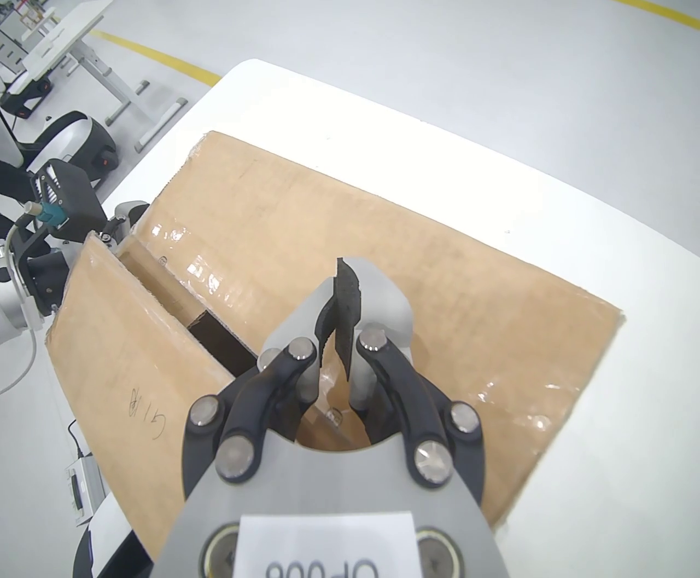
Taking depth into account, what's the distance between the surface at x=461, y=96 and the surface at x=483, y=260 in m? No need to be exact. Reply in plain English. A straight line from the surface at x=461, y=96 to the surface at x=483, y=260 would be 1.34 m long.
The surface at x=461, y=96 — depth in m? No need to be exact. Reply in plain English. The surface at x=461, y=96 is at a depth of 1.10 m.
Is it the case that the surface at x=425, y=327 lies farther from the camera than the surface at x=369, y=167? no
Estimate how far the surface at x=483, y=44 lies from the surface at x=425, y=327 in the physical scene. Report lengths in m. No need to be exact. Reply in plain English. A straight line from the surface at x=425, y=327 to the surface at x=483, y=44 would be 1.67 m long.
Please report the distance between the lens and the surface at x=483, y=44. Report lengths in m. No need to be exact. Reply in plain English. From the viewpoint of this photo, the surface at x=483, y=44 is 1.15 m away.
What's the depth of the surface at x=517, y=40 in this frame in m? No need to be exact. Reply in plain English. The surface at x=517, y=40 sits 1.11 m from the camera.
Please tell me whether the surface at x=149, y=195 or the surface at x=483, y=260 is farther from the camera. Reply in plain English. Between the surface at x=149, y=195 and the surface at x=483, y=260, the object deeper in the scene is the surface at x=149, y=195.
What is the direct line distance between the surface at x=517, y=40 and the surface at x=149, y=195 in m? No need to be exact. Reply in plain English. Straight-line distance, the surface at x=517, y=40 to the surface at x=149, y=195: 1.65 m.
